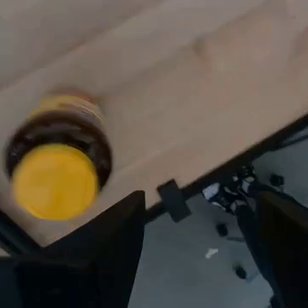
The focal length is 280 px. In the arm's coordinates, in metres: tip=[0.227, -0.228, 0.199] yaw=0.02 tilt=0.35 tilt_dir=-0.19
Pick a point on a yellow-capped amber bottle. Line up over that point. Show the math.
Yellow-capped amber bottle: pixel (57, 168)
Spot straight below the gripper: (122, 98)
Offset right in the picture: about -0.059 m
Offset up in the picture: about -0.010 m
Picture right, in the arm's axes = (cos(yaw), sin(yaw)) = (cos(0.02), sin(0.02)) = (1.000, 0.020)
Picture up, in the arm's axes = (-sin(yaw), cos(yaw)) = (-0.020, 1.000)
Move = offset right * picture right + offset up * picture up = -0.059 * (1.000, 0.020) + (-0.010) * (-0.020, 1.000) = (-0.059, -0.011) m
New position = tip + move = (0.227, -0.228) + (-0.059, -0.011) = (0.168, -0.239) m
Distance to move = sqrt((-0.059)^2 + (-0.011)^2) = 0.060 m
Already lined up (within 0.02 m)? 0.060 >= 0.02, so no
